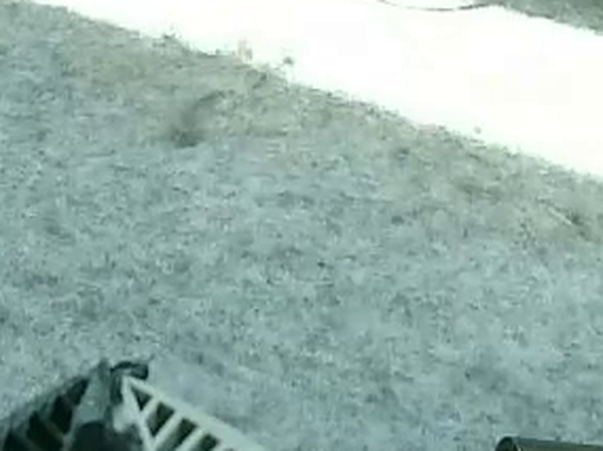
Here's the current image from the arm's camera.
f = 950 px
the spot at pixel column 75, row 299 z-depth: 25 cm
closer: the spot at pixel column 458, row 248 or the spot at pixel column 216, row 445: The spot at pixel column 216, row 445
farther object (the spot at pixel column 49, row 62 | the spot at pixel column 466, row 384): The spot at pixel column 49, row 62
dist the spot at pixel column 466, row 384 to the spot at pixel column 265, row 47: 13 cm
